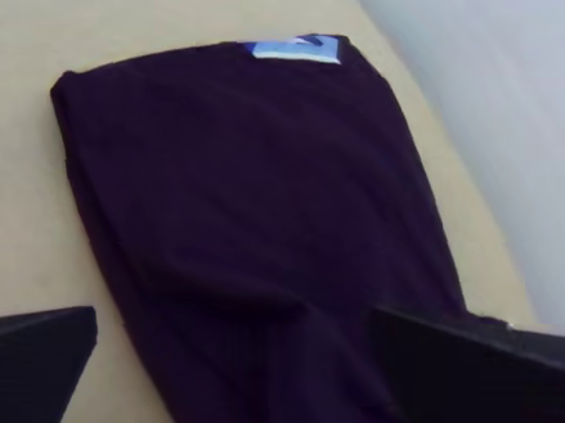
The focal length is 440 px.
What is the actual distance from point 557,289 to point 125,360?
0.503 metres

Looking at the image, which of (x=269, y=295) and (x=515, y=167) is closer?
(x=269, y=295)

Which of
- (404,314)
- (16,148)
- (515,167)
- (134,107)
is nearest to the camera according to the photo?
(404,314)

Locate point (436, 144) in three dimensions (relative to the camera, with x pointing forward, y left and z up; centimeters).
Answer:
(46.1, -17.0, 7.2)

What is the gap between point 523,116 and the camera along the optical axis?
0.450 meters

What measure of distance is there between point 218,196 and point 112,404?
0.363 ft

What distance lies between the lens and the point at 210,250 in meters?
0.196

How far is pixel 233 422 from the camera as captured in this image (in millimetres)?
184

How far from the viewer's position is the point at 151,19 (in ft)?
0.926

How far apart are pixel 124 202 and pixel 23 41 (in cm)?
12.3

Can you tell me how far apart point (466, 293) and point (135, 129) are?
310mm

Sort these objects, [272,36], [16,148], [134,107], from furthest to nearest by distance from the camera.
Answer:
[272,36], [134,107], [16,148]

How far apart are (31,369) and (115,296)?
0.398ft

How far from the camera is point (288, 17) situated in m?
0.393

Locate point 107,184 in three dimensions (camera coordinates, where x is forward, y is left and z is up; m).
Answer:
(0.198, 0.082, 0.013)

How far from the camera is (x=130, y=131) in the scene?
0.212 m

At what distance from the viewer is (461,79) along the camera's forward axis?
1.595ft

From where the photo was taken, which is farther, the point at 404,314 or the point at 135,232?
the point at 135,232

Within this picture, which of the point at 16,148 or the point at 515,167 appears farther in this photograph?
the point at 515,167

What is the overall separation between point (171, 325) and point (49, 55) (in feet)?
0.555

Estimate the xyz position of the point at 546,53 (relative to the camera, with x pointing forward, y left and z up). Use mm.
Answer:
(410, -301, 174)

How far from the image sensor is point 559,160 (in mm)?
434

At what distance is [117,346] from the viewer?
18.1cm
